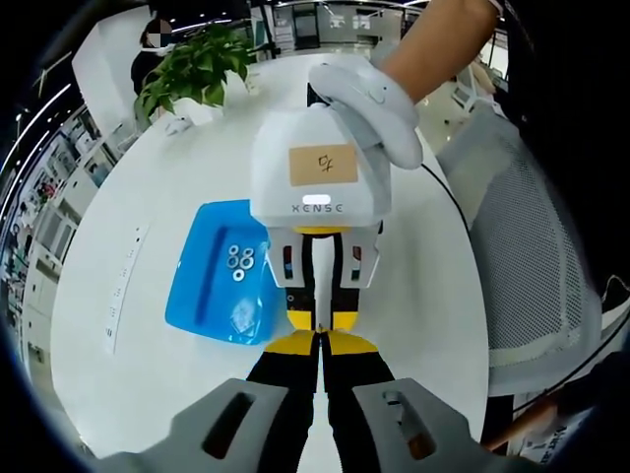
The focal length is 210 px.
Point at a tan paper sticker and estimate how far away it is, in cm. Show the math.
Location: (316, 165)
Edge pixels: (289, 167), (356, 162)
Size in pixels = sqrt((356 - 289)^2 + (167 - 162)^2) = 67 px
True size: about 2.5 cm
Depth = focal length * true size / size in pixels = 210 * 2.5 / 67 = 7.8 cm
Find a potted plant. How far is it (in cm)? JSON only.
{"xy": [187, 84], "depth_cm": 34.6}
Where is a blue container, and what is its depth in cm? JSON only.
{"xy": [213, 305], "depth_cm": 22.9}
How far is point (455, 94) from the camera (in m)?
1.43
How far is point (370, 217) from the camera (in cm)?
7.9
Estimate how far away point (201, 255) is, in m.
0.25
